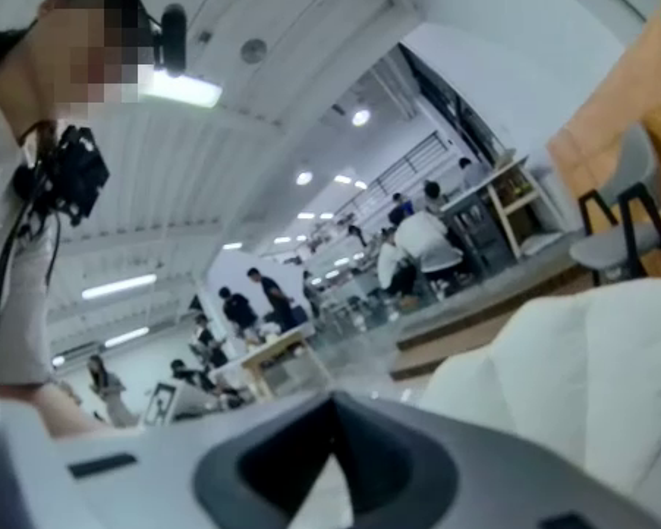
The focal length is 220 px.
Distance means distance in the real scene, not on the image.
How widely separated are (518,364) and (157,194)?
3.08m

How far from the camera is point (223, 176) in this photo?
2528mm

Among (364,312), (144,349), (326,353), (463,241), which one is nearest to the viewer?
(463,241)

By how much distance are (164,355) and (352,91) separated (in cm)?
774.9

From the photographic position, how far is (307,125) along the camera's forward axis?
2192mm

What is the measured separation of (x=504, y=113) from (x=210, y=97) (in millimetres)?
2482

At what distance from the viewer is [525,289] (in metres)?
1.16

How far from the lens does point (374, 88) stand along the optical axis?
526.3 centimetres

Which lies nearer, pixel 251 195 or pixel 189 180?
pixel 189 180

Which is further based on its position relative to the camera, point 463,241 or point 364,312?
point 364,312

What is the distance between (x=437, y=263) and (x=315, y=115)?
1891mm

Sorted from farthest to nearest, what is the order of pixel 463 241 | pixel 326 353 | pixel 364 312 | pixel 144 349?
pixel 144 349
pixel 364 312
pixel 326 353
pixel 463 241

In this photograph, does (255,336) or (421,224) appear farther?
(255,336)

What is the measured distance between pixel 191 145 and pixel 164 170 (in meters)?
0.39

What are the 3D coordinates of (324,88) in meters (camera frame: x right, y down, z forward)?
(-0.058, -1.773, 1.935)

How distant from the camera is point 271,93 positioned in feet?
6.04

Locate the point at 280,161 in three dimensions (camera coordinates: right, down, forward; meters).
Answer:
(-0.594, -1.241, 2.532)

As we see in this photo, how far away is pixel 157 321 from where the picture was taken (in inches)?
157.43

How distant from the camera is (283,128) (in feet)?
7.34

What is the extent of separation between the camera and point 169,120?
148.5cm

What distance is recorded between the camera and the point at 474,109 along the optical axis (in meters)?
2.17

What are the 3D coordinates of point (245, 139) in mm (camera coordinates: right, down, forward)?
(-925, -1385, 2208)

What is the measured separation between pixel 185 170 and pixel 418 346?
2868mm
